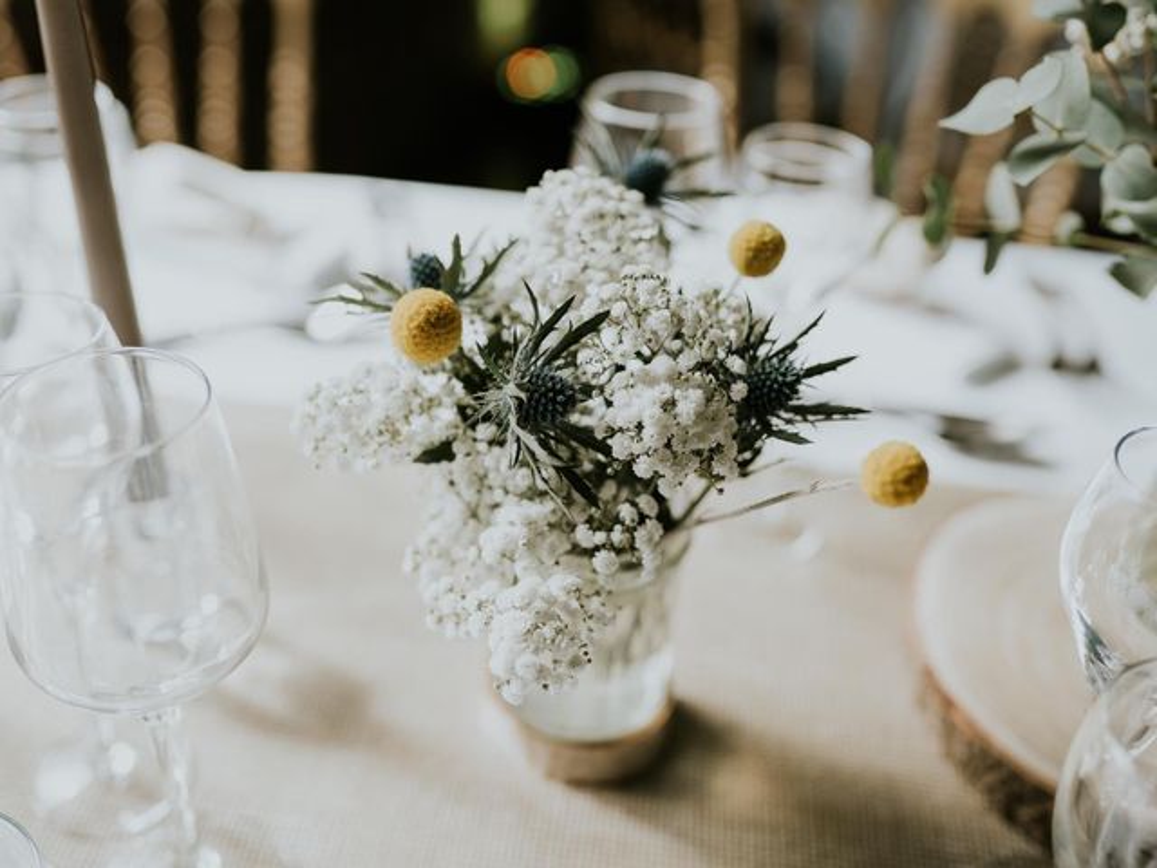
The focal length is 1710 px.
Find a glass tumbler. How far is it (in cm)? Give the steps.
Location: (810, 205)
Opposite edges: (796, 123), (827, 293)
Size in pixels = √((827 − 796)² + (293 − 123)²) = 173 px
Physical size ≈ 9.2 cm
Depth = focal length × physical size / size in pixels = 1710 × 9.2 / 173 = 90.9 cm
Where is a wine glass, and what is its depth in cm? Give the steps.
Location: (660, 114)
Opposite edges: (583, 100), (725, 141)
Size in pixels = √((725 − 583)² + (141 − 100)²) = 148 px
Physical size ≈ 7.9 cm
Depth = focal length × physical size / size in pixels = 1710 × 7.9 / 148 = 91.3 cm
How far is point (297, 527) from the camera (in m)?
0.858
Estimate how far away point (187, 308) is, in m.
0.999
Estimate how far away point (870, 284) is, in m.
1.038
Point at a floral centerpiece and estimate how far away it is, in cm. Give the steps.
Location: (570, 440)
Opposite edges: (537, 727), (602, 179)
Size in pixels = √((602 − 537)² + (727 − 179)²) = 552 px
Physical size ≈ 20.2 cm
Depth = focal length × physical size / size in pixels = 1710 × 20.2 / 552 = 62.6 cm
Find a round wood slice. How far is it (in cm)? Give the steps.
Location: (1002, 653)
Opposite edges: (987, 501), (1027, 834)
Size in pixels = √((1027 − 987)² + (834 − 501)²) = 335 px
Physical size ≈ 15.2 cm
Depth = focal length × physical size / size in pixels = 1710 × 15.2 / 335 = 77.6 cm
